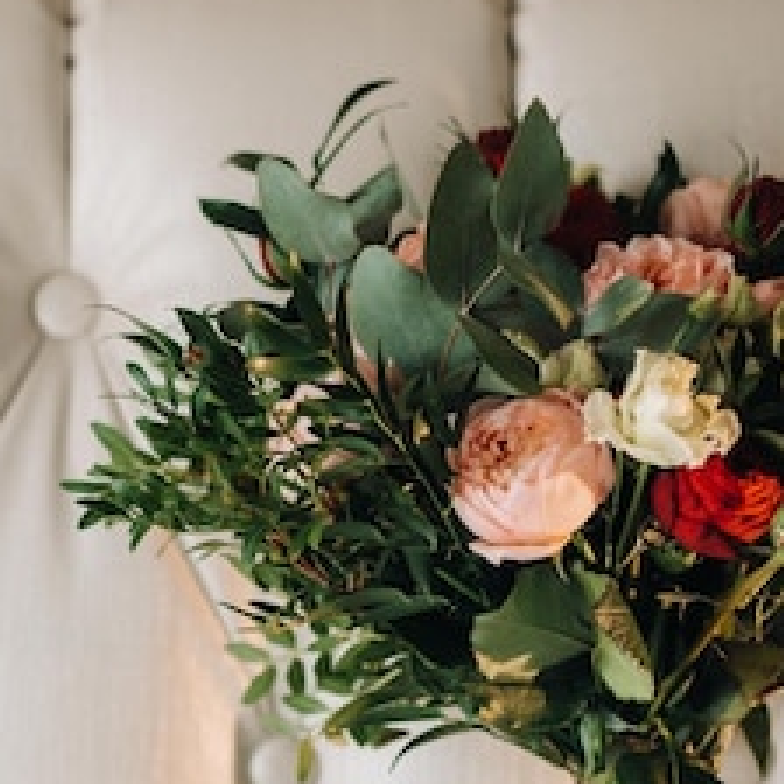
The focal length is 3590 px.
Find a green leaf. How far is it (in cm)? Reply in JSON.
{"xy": [460, 229], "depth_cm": 124.7}
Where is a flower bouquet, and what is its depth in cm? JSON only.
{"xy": [596, 516], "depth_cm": 125.8}
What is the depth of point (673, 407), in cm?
120.0
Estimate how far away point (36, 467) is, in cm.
147.5
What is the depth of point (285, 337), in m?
1.28
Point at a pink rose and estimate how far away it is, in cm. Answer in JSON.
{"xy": [526, 477], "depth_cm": 121.8}
